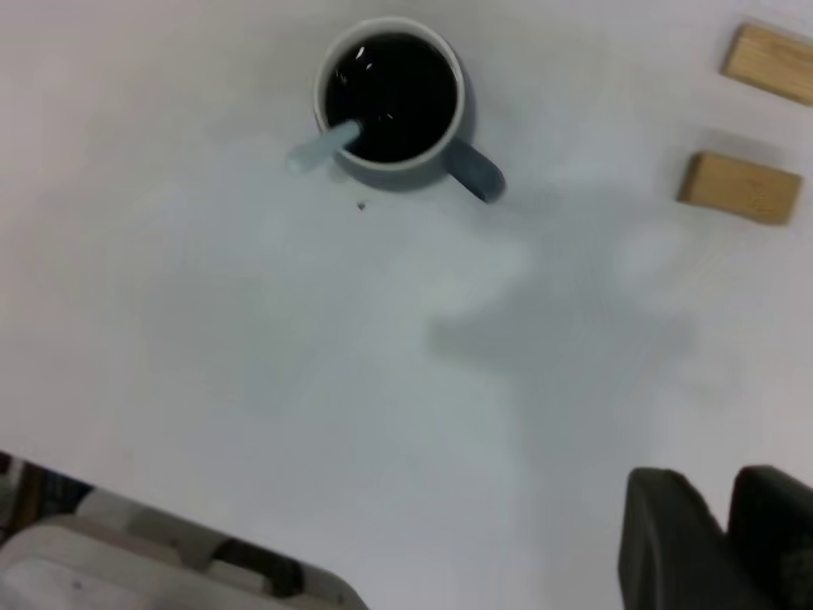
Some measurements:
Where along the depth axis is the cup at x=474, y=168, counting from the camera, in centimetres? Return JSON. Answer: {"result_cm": 40.9}
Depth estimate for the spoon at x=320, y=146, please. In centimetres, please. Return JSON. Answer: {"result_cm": 42.0}
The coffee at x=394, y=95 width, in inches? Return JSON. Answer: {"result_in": 2.8}
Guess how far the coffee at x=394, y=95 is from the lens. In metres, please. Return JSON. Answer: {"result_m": 0.439}
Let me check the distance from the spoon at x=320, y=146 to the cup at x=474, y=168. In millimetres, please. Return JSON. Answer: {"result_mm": 84}
